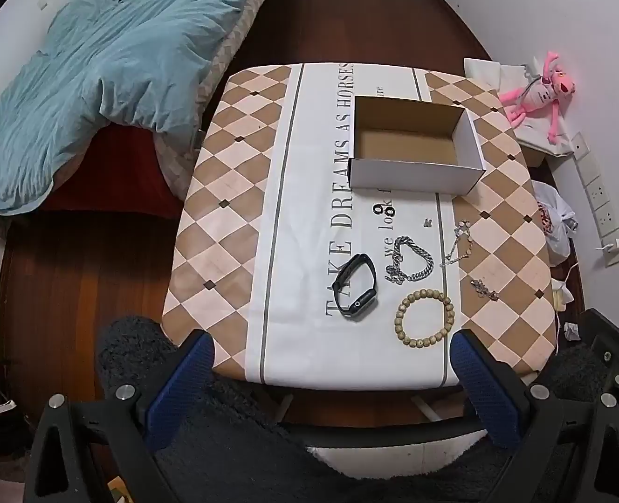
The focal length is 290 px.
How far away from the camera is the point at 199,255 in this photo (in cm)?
38.5

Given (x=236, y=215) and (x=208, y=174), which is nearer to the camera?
(x=236, y=215)

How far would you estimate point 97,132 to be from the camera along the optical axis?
0.444 metres

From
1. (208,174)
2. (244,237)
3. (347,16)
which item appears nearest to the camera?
(244,237)

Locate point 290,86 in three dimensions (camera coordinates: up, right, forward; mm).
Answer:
(312, -41, 480)

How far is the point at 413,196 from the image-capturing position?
0.386 meters

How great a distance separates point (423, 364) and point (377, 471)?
16.0 cm

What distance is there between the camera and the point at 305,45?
47.00 inches

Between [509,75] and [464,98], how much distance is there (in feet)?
2.256

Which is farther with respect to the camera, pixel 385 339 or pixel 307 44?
pixel 307 44

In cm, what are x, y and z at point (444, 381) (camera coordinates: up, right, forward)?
(-16.5, 16.7, 30.4)

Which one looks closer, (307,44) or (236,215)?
(236,215)

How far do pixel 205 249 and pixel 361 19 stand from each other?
169.2 centimetres

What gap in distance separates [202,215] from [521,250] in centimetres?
48.3

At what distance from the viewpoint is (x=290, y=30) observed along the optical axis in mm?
1266

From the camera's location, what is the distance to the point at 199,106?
0.535 m

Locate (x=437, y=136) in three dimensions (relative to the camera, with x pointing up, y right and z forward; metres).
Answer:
(0.190, 0.209, 0.412)

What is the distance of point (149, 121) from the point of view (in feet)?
1.377

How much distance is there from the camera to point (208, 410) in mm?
280

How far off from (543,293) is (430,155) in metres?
0.279

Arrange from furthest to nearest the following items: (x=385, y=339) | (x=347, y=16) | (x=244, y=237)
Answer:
(x=347, y=16) → (x=244, y=237) → (x=385, y=339)

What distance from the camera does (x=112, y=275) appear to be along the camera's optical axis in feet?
2.889

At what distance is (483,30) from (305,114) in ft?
4.672
